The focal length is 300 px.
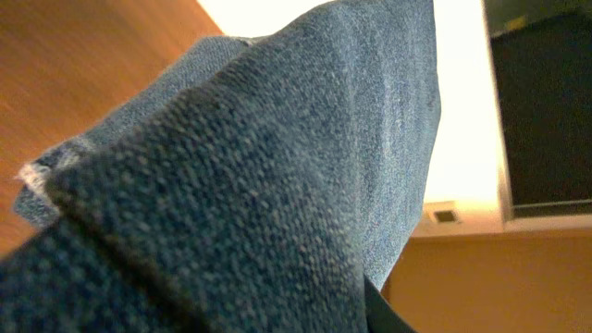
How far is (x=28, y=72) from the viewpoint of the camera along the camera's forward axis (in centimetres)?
28.9

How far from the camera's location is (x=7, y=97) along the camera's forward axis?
273 mm

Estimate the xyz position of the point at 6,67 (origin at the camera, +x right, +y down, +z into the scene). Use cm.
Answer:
(-27.1, -9.3, 27.7)

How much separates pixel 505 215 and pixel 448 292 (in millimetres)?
302

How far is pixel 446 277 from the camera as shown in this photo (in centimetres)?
97.5

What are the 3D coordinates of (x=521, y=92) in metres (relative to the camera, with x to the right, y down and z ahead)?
(0.633, -0.214, 0.843)

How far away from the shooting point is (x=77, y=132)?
0.314 m

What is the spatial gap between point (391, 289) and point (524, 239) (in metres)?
0.435

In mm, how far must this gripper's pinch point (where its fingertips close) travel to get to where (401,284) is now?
1083

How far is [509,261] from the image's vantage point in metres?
0.892

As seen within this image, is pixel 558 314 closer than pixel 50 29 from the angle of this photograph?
No

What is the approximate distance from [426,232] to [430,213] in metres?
0.155

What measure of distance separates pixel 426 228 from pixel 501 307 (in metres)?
0.292

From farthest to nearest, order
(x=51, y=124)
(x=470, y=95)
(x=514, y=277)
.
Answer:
(x=514, y=277), (x=470, y=95), (x=51, y=124)

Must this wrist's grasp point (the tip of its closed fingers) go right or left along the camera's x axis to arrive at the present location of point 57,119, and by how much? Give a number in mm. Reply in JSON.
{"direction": "left", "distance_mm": 243}

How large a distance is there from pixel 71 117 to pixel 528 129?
1010 mm

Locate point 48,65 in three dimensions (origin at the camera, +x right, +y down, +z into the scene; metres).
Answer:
(-0.255, -0.104, 0.304)

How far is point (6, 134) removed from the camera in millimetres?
268

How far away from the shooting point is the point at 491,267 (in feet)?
2.995

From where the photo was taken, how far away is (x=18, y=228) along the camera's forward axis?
0.865 ft

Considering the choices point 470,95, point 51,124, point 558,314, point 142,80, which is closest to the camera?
point 51,124

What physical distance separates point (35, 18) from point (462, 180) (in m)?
0.828

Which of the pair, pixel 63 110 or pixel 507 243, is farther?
pixel 507 243

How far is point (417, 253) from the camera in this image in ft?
3.507

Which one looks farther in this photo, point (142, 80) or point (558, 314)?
point (558, 314)

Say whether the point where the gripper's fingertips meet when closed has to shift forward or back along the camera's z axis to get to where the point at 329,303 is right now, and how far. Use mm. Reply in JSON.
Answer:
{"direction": "back", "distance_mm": 32}

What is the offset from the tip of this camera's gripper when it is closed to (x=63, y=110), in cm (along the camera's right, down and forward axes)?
(-24.2, -9.2, 21.2)
